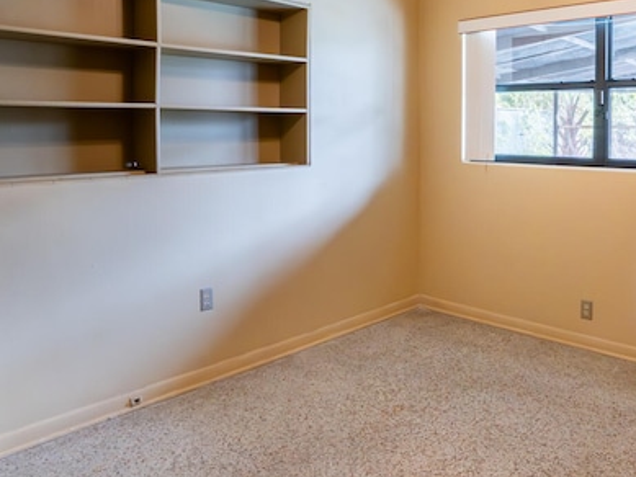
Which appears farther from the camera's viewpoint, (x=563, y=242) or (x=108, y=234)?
(x=563, y=242)

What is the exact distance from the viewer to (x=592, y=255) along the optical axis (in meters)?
3.80

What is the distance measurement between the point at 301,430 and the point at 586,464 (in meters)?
1.19

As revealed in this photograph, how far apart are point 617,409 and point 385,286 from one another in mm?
1876

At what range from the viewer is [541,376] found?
3.43 m

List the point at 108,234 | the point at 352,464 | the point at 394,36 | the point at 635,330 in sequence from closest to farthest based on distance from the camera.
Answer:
the point at 352,464 < the point at 108,234 < the point at 635,330 < the point at 394,36

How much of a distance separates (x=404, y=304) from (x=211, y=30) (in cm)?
237

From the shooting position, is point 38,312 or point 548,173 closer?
point 38,312

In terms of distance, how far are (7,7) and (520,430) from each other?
2908 mm

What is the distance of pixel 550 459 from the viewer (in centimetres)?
255

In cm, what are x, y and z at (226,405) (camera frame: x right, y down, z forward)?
(-44, 82, 315)

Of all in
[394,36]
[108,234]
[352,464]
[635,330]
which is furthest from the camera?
[394,36]

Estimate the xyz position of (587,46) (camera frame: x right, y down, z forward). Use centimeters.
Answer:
(165, -118, 384)

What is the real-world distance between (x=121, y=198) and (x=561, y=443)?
2259mm

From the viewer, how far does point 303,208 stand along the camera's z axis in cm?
389

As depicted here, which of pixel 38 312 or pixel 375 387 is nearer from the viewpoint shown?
pixel 38 312

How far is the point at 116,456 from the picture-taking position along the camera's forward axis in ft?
8.78

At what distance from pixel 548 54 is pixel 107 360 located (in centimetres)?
317

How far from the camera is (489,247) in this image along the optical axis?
4.33m

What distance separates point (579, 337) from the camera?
12.8 ft

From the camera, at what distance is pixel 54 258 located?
284cm

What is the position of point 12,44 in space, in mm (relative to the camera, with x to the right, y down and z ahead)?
(-1346, -856, 2854)

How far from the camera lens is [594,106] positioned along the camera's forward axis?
3840 millimetres
